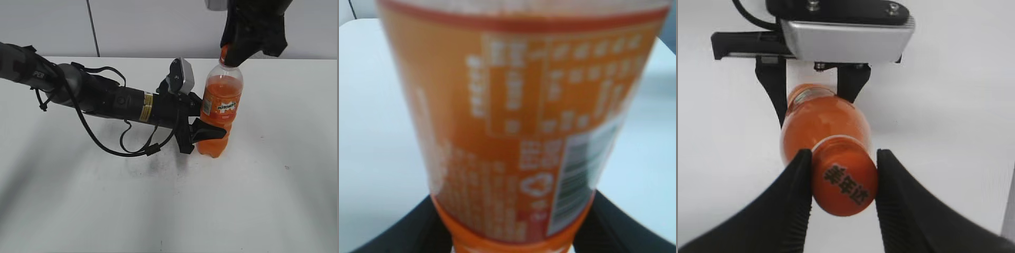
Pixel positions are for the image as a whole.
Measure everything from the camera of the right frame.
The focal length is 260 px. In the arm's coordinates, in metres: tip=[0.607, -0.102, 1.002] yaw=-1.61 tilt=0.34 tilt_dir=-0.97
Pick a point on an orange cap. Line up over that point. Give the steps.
Orange cap: pixel (845, 182)
Spot straight below the gripper: (845, 171)
Gap right in the picture ≈ -0.004 m
Gap up in the picture ≈ 0.003 m
Picture right, in the arm's axes = (cos(yaw), sin(yaw)) = (cos(-1.61), sin(-1.61)) = (-0.039, -0.999)
Picture up, in the arm's axes = (-sin(yaw), cos(yaw)) = (0.999, -0.039)
Move = gap right · picture right + gap up · picture up = -0.004 · (-0.039, -0.999) + 0.003 · (0.999, -0.039) = (0.003, 0.004) m
New position = tip + move = (0.607, -0.102) + (0.003, 0.004) = (0.610, -0.098) m
Length of the move = √(0.003² + 0.004²) = 0.005 m
Lined up before the move (within 0.02 m)? 0.005 < 0.02, so yes
